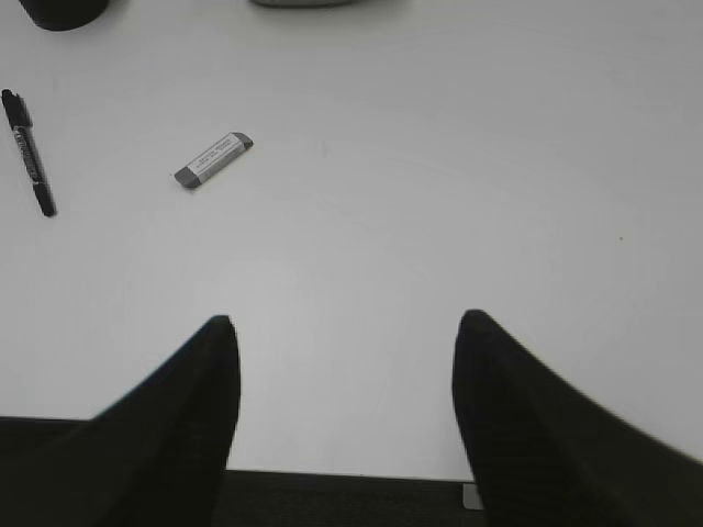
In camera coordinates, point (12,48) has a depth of 49.3 cm.
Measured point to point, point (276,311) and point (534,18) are 33.7 cm apart.
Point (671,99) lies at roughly 42.2 cm from the camera.
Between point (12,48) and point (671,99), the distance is 56.5 cm.
